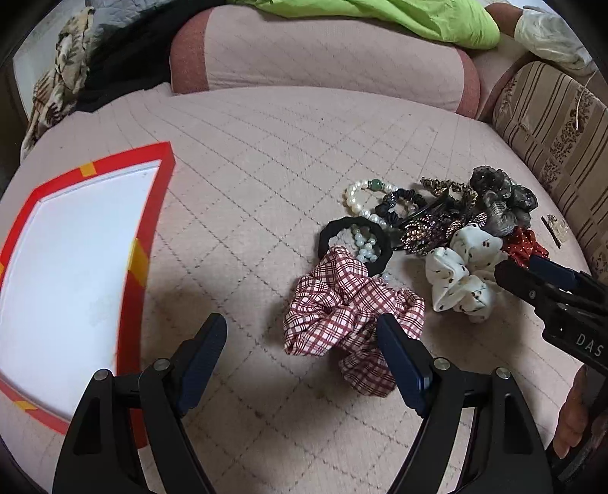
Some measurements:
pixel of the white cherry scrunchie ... column 461, row 274
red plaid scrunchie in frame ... yes
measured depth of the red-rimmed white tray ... 15 cm
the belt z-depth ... belt not found
